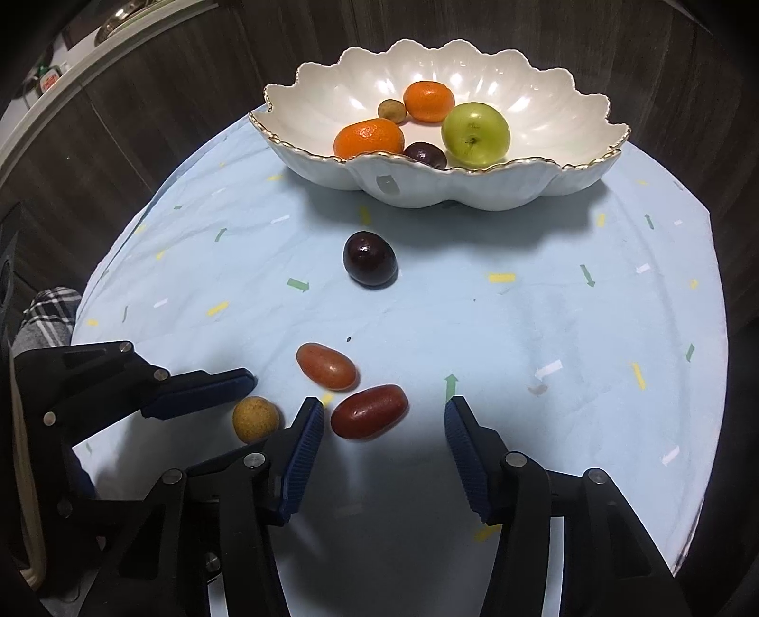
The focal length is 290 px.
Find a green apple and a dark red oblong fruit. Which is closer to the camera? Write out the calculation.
Green apple: at (475, 134), depth ≈ 15.1 cm
Dark red oblong fruit: at (370, 410), depth ≈ 11.6 cm
Depths: 11.6 < 15.1
Closer: dark red oblong fruit
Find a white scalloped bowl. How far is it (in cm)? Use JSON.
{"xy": [565, 144], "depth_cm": 16.7}
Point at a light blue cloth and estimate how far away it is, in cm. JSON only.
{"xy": [385, 536], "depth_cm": 10.2}
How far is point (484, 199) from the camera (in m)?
0.128
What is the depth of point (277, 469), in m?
0.073
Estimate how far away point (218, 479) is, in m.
0.068
